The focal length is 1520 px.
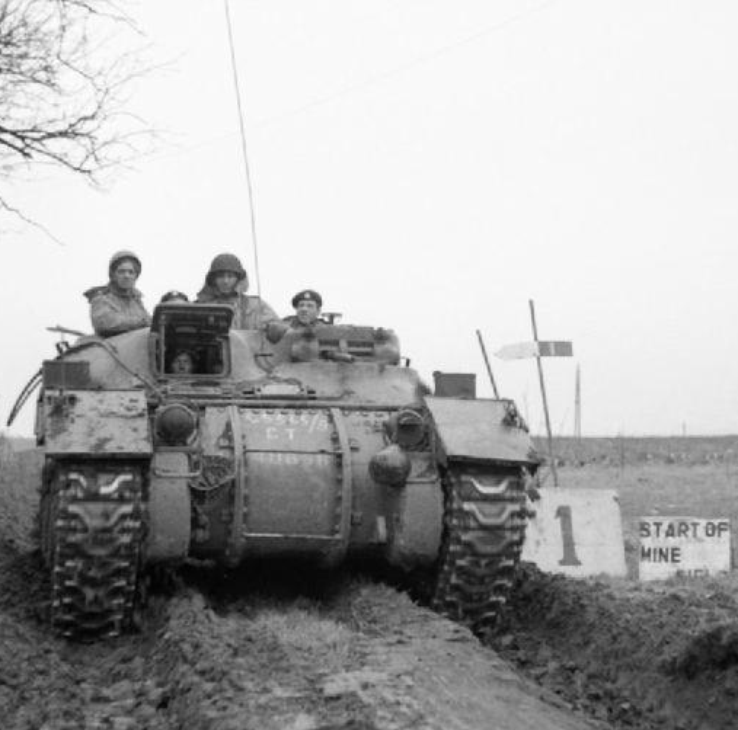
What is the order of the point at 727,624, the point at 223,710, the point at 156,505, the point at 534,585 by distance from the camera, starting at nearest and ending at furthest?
the point at 223,710, the point at 727,624, the point at 156,505, the point at 534,585

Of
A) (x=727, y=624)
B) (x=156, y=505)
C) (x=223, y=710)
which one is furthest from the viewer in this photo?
(x=156, y=505)

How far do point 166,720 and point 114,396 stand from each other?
307 centimetres

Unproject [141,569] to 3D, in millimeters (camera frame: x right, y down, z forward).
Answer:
(-1577, 1419, 10635)

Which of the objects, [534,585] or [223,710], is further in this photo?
[534,585]

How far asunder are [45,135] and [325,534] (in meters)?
3.80

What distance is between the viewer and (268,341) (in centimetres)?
1245

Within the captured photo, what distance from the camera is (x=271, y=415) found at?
36.0 feet

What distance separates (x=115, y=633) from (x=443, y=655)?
9.30 feet

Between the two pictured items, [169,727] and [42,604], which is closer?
[169,727]

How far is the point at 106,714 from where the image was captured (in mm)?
8289

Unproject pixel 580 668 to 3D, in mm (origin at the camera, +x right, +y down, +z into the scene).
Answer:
(1353, 1943, 9798)

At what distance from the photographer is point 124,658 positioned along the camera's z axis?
978 centimetres

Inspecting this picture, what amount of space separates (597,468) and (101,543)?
32304 mm

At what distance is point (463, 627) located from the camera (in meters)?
9.65

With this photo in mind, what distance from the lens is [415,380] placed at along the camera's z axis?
1217cm

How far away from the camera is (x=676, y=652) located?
28.6 feet

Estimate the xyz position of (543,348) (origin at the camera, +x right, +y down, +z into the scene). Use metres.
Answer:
(1.95, -0.19, 16.97)

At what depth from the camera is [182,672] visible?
8.47m

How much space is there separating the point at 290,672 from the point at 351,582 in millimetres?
3363

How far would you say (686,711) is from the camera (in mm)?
8117

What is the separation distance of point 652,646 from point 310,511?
2612 millimetres

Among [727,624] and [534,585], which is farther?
[534,585]
